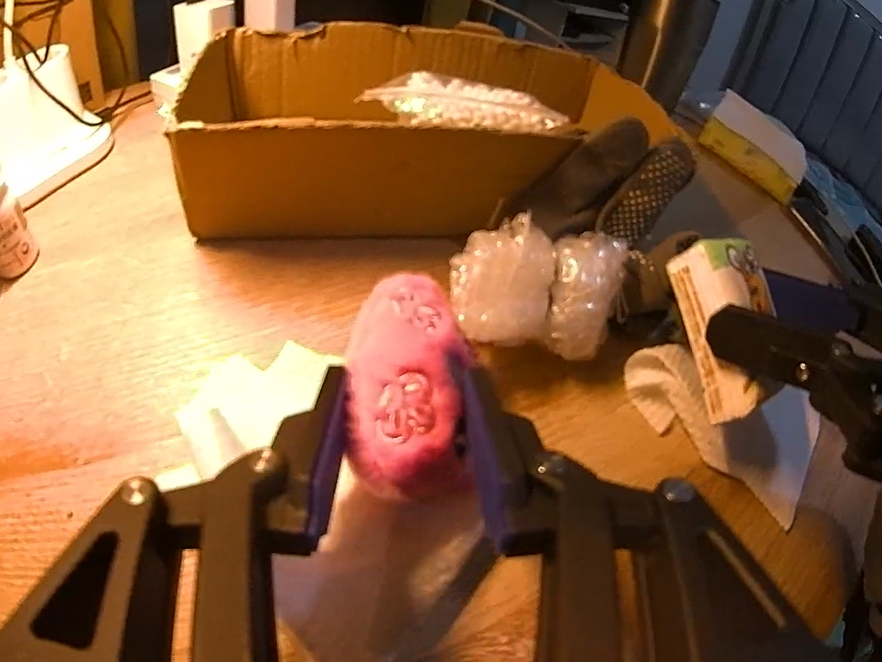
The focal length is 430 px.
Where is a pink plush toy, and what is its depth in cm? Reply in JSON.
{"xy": [414, 326], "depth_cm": 12.2}
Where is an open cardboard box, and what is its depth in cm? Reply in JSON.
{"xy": [351, 186], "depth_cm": 17.3}
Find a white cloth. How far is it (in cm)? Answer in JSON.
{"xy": [245, 404], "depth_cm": 13.7}
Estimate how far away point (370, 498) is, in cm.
11.9
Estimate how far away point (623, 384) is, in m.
0.163
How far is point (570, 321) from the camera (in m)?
0.146
